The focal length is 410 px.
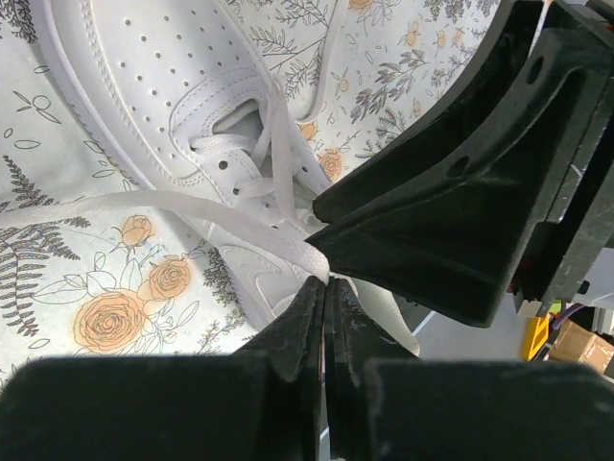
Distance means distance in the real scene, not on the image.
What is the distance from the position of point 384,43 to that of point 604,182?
26.8 centimetres

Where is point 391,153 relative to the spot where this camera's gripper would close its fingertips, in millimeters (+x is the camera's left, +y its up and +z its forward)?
(-27, 53, 23)

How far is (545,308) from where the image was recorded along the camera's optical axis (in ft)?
0.468

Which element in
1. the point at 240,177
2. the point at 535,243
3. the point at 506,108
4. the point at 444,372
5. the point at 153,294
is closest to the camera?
the point at 444,372

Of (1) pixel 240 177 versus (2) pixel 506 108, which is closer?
(2) pixel 506 108

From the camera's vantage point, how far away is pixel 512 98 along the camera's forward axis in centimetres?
11.1

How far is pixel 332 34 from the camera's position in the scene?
300 millimetres

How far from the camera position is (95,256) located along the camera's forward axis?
0.238 metres

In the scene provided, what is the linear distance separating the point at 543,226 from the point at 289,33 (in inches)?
8.45

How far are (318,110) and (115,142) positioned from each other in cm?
15.6

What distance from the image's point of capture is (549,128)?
10.6 centimetres

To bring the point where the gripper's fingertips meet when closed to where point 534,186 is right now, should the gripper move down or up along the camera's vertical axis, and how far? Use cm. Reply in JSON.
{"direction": "up", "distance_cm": 3.3}

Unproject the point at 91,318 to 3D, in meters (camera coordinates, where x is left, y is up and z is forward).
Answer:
(0.124, -0.051, 0.245)

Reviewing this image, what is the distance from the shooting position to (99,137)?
8.08 inches

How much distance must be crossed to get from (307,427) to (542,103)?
0.308 feet

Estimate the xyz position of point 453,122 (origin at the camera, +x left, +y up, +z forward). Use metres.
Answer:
(-0.057, 0.042, 0.158)

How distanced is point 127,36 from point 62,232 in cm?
10.7

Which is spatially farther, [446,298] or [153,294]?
[153,294]

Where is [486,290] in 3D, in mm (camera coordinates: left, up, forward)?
(-65, -22, 144)

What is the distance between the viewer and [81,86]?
0.616ft

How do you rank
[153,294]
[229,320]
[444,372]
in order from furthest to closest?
[229,320] > [153,294] > [444,372]

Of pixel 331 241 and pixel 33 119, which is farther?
pixel 33 119

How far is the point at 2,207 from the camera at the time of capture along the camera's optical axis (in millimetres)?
205

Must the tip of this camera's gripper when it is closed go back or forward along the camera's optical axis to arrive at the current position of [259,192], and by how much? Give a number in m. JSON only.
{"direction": "forward", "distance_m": 0.054}

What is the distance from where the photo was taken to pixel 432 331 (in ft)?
1.714

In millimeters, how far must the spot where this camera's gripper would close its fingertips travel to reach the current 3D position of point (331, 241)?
20

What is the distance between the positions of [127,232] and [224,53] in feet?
0.386
